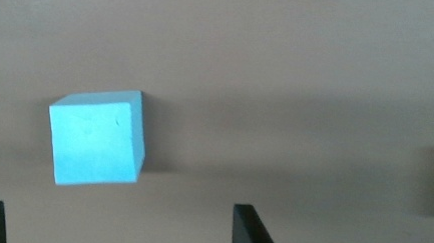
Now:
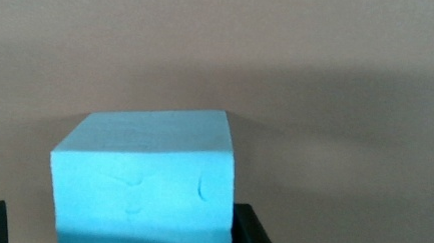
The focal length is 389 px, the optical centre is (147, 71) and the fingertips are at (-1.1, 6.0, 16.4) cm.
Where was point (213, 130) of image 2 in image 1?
[128, 97]
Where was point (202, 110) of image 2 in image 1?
[126, 90]
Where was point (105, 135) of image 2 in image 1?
[76, 100]
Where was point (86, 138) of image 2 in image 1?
[66, 101]
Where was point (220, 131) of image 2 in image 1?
[131, 97]
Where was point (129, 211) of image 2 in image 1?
[86, 132]
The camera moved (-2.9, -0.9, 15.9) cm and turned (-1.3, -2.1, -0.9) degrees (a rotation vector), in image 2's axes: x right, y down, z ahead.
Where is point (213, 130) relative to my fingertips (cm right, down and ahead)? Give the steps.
Match in image 1: (128, 97)
Lens distortion: small
With the camera's turn undone = (128, 97) rotated by (1.3, 2.1, 0.9) degrees = (142, 88)
Parallax in x = 142 - 213 = -71 px
Pixels from centre = 142 - 147 = -5 px
Depth = (focal length * move right - pixels from centre * move ahead) / parallax = (389 * (-2.9) - (-5) * 15.9) / (-71) = (-1128.1 - (-79.5)) / (-71) = -1048.6 / (-71) = 14.8 cm
Right of the camera = (x - centre x) * depth / focal length = (213 - 147) * 14.8 / 389 = 2.5 cm
Down from the camera = (y - centre y) * depth / focal length = (130 - 71) * 14.8 / 389 = 2.2 cm
Offset = (right, down, depth) - fingertips = (2.5, 2.2, 14.8) - (-1.1, 6.0, 16.4) = (3.6, -3.8, -1.6) cm
Would the fingertips close on that exact spot? no
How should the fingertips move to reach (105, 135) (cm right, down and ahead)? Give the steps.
Match in image 1: (76, 100)
Lens distortion: small
With the camera's turn undone = (76, 100) rotated by (1.3, 2.1, 0.9) degrees = (90, 90)
Parallax in y = 90 - 135 = -45 px
Pixels from centre = 90 - 71 = 19 px
Depth = (focal length * move down - pixels from centre * move ahead) / parallax = (389 * (-0.9) - 19 * 15.9) / (-45) = (-350.1 - 302.1) / (-45) = -652.2 / (-45) = 14.5 cm
Right of the camera = (x - centre x) * depth / focal length = (105 - 147) * 14.5 / 389 = -1.6 cm
Down from the camera = (y - centre y) * depth / focal length = (135 - 71) * 14.5 / 389 = 2.4 cm
Offset = (right, down, depth) - fingertips = (-1.6, 2.4, 14.5) - (-1.1, 6.0, 16.4) = (-0.5, -3.6, -1.9) cm
Would the fingertips close on that exact spot? no
